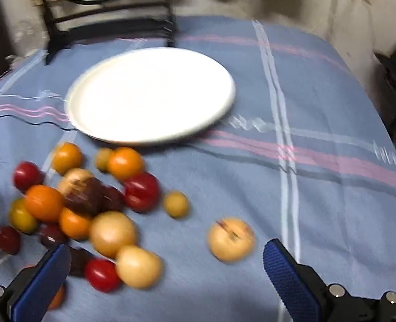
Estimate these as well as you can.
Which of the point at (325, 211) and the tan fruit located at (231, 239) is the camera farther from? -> The farther one is the point at (325, 211).
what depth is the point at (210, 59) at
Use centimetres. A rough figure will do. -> 38 centimetres.
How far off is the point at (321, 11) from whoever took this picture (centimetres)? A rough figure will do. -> Looks like 86 centimetres.
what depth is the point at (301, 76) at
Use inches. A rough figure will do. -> Around 16 inches.
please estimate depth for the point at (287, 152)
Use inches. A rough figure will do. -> Approximately 11 inches.
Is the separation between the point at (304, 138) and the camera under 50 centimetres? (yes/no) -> yes
